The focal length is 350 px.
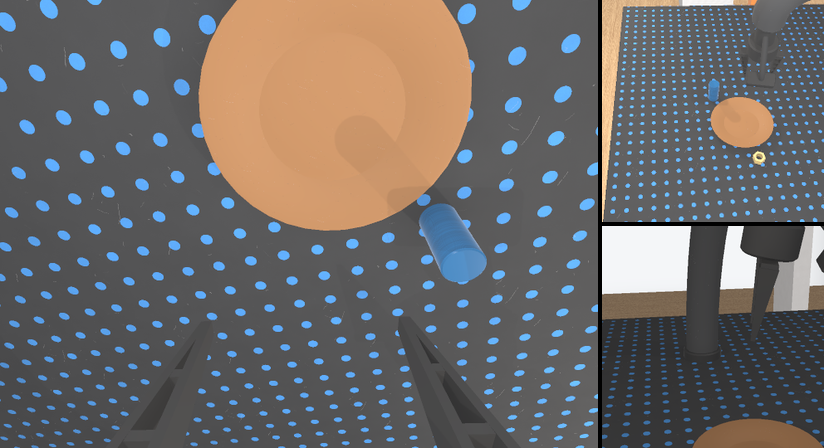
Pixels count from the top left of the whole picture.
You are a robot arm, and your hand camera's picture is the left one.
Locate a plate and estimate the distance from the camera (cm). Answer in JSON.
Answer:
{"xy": [334, 105], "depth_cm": 27.3}

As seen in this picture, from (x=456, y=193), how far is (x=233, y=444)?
1.738ft

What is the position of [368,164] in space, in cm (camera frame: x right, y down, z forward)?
(5.9, -5.0, 29.8)

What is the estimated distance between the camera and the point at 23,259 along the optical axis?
1.233 ft

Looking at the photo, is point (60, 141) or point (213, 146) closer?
point (213, 146)

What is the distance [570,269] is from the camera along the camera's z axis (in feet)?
1.168

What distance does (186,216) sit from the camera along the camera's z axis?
0.338 m

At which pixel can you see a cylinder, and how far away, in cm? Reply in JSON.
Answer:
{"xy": [451, 244], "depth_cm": 27.1}

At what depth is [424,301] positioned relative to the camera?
0.387m

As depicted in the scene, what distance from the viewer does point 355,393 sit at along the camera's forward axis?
0.487m

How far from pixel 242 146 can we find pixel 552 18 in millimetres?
235

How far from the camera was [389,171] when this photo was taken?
0.296 m

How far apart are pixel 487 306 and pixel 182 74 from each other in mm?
379

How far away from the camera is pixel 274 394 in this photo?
49.5 centimetres

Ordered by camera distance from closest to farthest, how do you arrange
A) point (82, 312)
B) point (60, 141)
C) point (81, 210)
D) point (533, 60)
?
1. point (533, 60)
2. point (60, 141)
3. point (81, 210)
4. point (82, 312)

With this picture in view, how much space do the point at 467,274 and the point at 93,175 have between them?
0.329 m

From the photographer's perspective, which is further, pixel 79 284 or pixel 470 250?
pixel 79 284

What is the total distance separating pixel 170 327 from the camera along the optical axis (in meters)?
0.426

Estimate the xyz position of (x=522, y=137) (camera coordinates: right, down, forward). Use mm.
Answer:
(180, -70, 285)
